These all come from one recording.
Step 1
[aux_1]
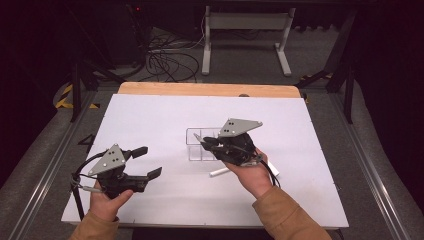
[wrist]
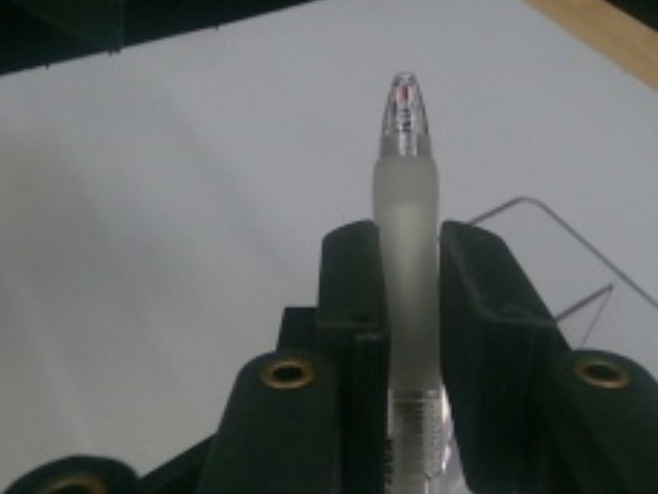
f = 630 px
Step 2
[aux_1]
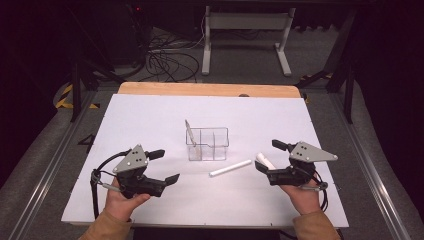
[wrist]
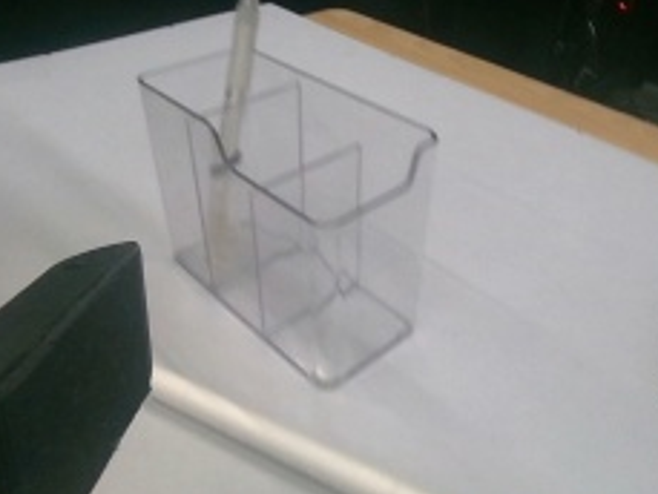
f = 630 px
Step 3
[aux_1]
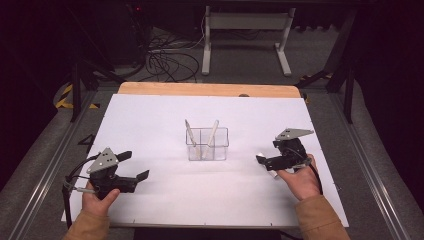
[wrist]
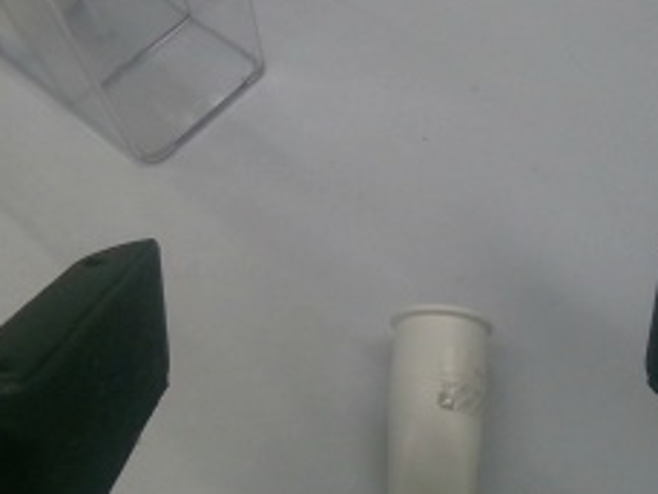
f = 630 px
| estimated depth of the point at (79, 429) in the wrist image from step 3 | 7 centimeters. |
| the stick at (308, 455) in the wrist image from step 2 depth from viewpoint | 23 centimeters. |
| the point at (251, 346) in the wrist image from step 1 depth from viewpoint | 30 centimeters. |
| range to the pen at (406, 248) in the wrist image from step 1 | 9 centimeters. |
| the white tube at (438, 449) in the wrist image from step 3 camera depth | 14 centimeters. |
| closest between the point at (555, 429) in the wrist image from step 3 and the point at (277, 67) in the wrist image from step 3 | The point at (555, 429) in the wrist image from step 3. |
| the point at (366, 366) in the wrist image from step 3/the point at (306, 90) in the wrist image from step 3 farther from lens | The point at (306, 90) in the wrist image from step 3. |
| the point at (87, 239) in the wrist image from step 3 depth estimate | 20 centimeters. |
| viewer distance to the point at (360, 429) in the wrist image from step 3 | 17 centimeters. |
